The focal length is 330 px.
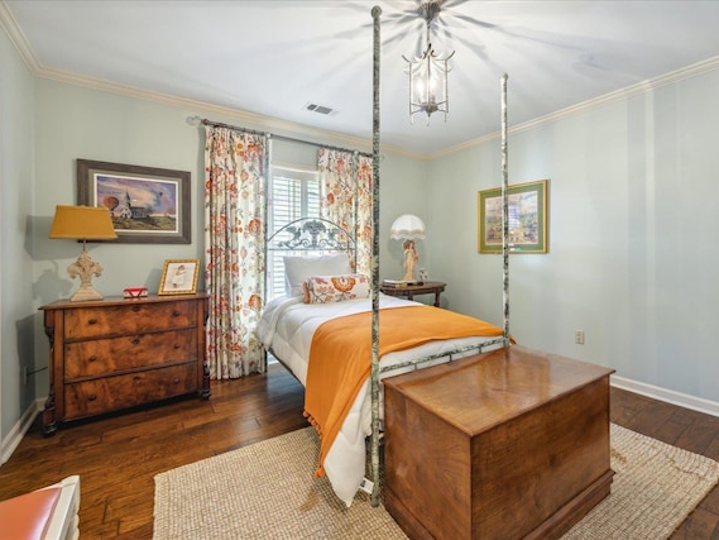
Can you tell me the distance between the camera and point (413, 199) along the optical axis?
4548 millimetres

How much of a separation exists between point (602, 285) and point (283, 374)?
312cm

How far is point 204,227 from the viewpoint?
3.14 meters

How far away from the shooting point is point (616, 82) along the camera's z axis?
2592 millimetres

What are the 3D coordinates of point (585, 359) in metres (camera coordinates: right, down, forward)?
(2.14, 0.85, 3.00)

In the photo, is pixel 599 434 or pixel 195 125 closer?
pixel 599 434

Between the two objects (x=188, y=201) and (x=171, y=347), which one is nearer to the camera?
(x=171, y=347)

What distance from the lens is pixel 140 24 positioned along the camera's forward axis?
2082mm

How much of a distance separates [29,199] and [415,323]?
2915 mm

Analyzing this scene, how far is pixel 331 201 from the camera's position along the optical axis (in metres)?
3.75

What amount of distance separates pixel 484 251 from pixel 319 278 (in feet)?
6.86

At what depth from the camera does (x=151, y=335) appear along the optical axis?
8.29ft

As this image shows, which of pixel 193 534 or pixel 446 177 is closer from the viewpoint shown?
pixel 193 534

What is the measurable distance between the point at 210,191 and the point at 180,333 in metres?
1.31

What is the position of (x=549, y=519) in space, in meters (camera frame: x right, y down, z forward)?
(0.77, 1.01, 1.29)

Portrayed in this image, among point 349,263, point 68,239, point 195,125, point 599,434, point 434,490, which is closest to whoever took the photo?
point 434,490

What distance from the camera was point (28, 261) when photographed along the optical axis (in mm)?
2462

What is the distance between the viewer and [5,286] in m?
2.05

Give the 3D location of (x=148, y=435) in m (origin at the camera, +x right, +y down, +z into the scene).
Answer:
(-1.38, 1.09, 2.20)

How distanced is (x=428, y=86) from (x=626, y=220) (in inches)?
83.3

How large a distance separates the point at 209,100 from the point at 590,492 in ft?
12.7

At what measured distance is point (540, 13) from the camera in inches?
73.2

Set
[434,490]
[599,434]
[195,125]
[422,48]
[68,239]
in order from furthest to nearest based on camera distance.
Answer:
[195,125]
[68,239]
[422,48]
[599,434]
[434,490]
